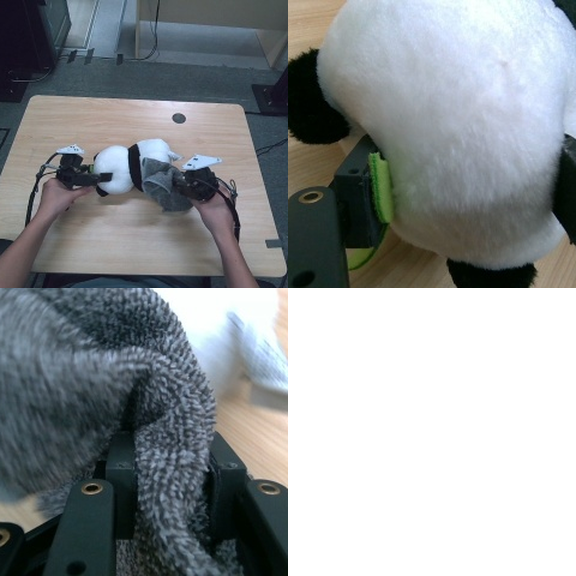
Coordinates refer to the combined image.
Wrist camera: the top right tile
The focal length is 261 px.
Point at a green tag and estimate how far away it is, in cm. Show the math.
Location: (382, 187)
Edge pixels: (378, 153), (385, 222)
Size in pixels = sqrt((385 - 378)^2 + (222 - 153)^2) = 69 px
Actual size ≈ 2.1 cm
Distance from the camera = focal length * actual size / size in pixels = 261 * 2.1 / 69 = 7.9 cm
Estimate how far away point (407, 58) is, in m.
0.083
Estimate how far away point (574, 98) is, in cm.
9.4
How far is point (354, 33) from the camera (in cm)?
7.9
